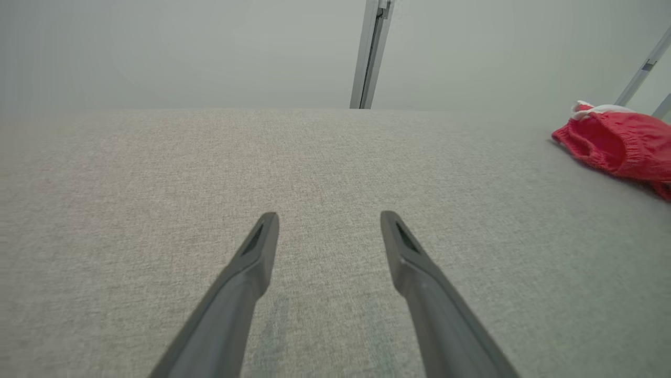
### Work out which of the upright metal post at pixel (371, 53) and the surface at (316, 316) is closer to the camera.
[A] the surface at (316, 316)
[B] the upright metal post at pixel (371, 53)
[A] the surface at (316, 316)

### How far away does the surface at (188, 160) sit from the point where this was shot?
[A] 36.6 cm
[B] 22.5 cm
[B] 22.5 cm

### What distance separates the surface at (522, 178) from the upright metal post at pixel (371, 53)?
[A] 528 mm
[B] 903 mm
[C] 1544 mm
[A] 528 mm

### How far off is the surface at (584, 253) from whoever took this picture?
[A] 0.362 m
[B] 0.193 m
[B] 0.193 m

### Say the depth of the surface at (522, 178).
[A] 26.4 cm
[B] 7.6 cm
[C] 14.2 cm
[A] 26.4 cm

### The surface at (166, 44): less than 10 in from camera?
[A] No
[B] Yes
[A] No

